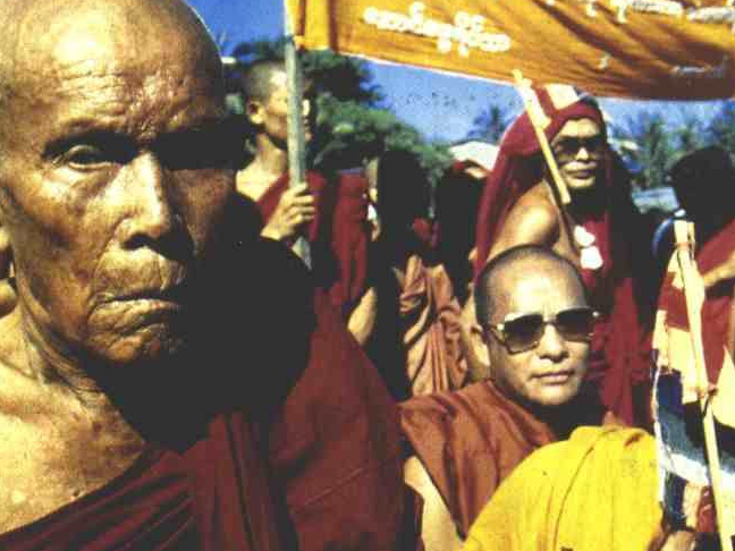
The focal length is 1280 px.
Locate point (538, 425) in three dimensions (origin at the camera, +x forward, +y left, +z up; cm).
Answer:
(353, -47, -42)

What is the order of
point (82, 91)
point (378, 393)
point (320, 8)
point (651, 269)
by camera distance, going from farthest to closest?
point (651, 269) > point (320, 8) > point (378, 393) > point (82, 91)

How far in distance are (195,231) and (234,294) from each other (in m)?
0.28

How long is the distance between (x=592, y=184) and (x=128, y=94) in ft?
12.4

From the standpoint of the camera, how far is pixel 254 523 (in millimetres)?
2231

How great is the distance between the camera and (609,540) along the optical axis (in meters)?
2.89

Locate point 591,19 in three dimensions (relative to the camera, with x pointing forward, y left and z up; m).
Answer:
(5.05, -0.88, 1.01)

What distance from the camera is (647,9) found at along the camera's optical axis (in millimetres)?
5120

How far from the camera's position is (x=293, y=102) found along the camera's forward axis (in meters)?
4.56

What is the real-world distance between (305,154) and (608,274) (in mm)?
1635

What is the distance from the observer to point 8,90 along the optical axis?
2086 mm

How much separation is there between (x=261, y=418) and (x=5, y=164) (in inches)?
24.8

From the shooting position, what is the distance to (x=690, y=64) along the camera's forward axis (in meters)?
5.28

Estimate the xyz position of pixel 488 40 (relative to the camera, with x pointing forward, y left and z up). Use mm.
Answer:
(4933, -464, 903)

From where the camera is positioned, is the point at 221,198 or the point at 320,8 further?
the point at 320,8

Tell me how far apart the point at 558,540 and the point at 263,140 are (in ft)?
10.6

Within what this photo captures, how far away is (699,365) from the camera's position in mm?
2964

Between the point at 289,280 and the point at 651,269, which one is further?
the point at 651,269

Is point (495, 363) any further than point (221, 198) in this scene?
Yes

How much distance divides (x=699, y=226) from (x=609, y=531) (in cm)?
417

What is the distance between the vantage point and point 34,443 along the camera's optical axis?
2.20m

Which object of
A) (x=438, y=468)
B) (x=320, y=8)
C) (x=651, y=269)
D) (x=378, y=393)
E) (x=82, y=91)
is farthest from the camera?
(x=651, y=269)

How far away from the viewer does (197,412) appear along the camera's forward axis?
2.29m
